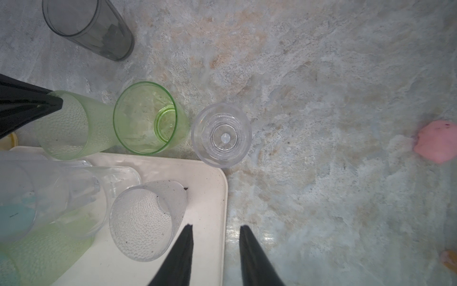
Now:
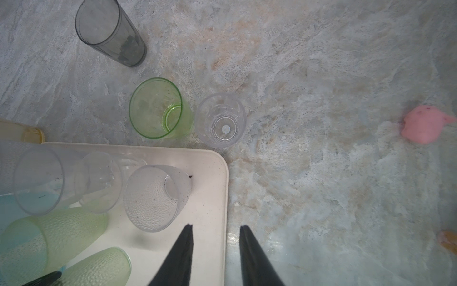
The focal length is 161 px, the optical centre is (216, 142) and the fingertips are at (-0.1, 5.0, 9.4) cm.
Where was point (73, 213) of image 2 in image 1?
[53, 233]
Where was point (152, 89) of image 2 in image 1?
[141, 94]
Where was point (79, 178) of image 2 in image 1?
[58, 193]
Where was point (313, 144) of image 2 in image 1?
[320, 157]
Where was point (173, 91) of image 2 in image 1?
[166, 95]
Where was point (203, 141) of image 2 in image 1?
[200, 151]
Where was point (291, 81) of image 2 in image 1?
[299, 86]
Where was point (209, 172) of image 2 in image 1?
[207, 184]
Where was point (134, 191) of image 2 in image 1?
[121, 214]
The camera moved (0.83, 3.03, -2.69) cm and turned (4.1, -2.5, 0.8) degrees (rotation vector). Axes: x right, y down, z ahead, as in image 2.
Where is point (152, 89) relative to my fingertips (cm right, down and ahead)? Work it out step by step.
In image 1: (141, 94)
Lens distortion: small, but non-square pixels can throw off triangulation
Depth ≈ 22.6 cm
Right of the camera ≈ -9.0 cm
Down from the camera ≈ -6.9 cm
From the fingertips = (right, down, depth) − fingertips = (-9.0, -6.9, 22.6) − (-0.1, 5.0, 9.4) = (-8.9, -11.9, 13.2) cm
Between the fingers? no
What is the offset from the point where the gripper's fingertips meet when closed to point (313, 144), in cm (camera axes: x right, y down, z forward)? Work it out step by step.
In image 1: (320, 157)
Lens distortion: small
With the camera's turn undone = (320, 157) rotated by (-4.1, 2.5, -0.8) degrees = (332, 168)
Shift in y = 168 − 144 = 24 px
Pixels from centre = 168 − 142 = 26 px
Depth = (focal length × move down − pixels from centre × move ahead) ÷ shift = (161 × 3.03 − 26 × (-2.69)) ÷ 24 = (487.83 − (-69.94)) ÷ 24 = 557.77 ÷ 24 = 23.2 cm
Right of the camera = (x − centre x) × depth ÷ focal length = (313 − 216) × 23.2 ÷ 161 = 14.0 cm
Down from the camera = (y − centre y) × depth ÷ focal length = (144 − 142) × 23.2 ÷ 161 = 0.3 cm
From the fingertips = (right, down, depth) − fingertips = (14.0, 0.3, 23.2) − (-0.1, 5.0, 9.4) = (14.1, -4.7, 13.8) cm
Between the fingers? no
